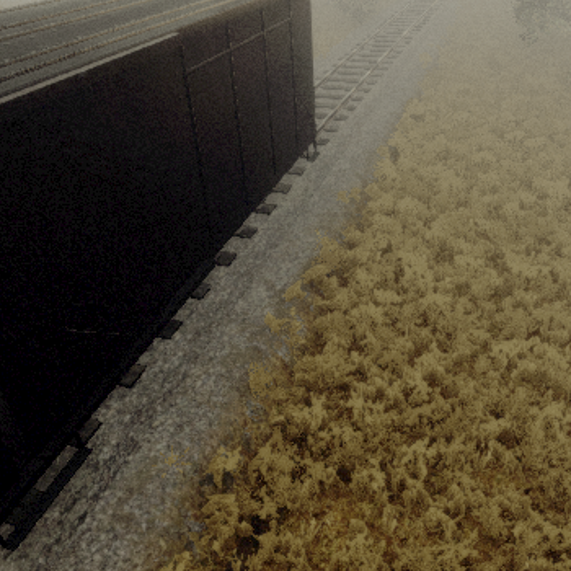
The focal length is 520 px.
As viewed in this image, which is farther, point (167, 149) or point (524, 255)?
point (524, 255)

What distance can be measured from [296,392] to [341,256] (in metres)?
3.11

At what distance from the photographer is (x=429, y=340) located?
9.38 m

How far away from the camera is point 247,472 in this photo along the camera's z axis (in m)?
7.71

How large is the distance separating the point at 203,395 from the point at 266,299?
2290mm

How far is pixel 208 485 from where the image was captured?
7384mm

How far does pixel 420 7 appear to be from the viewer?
32.3 m

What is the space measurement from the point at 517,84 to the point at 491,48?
5801 mm

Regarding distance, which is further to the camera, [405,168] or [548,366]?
[405,168]

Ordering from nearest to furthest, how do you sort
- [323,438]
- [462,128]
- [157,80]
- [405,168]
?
[157,80] < [323,438] < [405,168] < [462,128]

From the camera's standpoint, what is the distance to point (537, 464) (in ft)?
23.1

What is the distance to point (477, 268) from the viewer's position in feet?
35.0

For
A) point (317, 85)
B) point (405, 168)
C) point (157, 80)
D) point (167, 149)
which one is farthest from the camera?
point (317, 85)

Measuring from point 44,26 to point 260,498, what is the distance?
647 centimetres

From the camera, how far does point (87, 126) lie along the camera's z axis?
5.53 m

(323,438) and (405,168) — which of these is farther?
(405,168)

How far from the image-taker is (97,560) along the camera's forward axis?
6631 mm

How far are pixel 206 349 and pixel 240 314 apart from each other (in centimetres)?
96

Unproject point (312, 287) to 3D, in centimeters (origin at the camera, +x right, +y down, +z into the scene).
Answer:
(56, -1, 1033)

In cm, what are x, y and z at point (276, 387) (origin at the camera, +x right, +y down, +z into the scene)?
(-10, 156, 872)

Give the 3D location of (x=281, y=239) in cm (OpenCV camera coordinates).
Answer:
(-6, -107, 1145)

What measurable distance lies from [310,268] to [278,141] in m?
2.69

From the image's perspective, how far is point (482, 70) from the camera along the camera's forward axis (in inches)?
833
